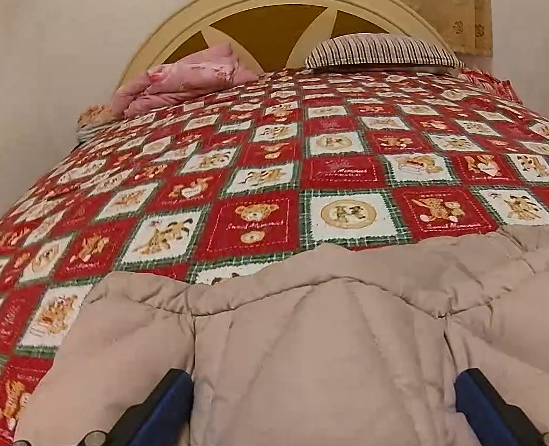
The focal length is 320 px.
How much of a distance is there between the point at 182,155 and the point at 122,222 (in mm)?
196

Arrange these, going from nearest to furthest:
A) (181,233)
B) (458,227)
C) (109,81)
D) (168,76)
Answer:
1. (458,227)
2. (181,233)
3. (168,76)
4. (109,81)

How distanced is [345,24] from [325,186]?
126.1cm

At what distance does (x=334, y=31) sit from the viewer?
123.9 centimetres

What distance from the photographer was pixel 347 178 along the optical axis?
341 millimetres

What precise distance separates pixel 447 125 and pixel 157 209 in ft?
1.57

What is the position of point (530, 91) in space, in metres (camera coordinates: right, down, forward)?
(1.312, -0.801, 1.209)

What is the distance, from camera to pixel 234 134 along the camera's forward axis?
558mm

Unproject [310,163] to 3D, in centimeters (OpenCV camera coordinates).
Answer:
(4.3, -7.5, 39.1)

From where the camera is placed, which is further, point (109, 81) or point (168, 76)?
point (109, 81)

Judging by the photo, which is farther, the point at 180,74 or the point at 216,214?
the point at 180,74

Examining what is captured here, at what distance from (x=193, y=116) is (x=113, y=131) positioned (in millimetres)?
363

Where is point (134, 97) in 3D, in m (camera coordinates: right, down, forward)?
(-0.521, -0.473, 1.033)

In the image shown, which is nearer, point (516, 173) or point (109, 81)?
point (516, 173)

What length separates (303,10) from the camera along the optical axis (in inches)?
47.08

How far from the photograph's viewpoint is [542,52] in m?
1.07

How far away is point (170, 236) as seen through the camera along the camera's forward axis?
0.30 m

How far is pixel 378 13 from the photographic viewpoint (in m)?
1.16

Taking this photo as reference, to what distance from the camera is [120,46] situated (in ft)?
4.28

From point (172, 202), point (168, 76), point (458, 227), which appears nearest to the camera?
point (458, 227)

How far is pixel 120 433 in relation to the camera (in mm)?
71

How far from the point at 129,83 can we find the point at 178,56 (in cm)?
42.7

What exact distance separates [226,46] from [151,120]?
653 mm
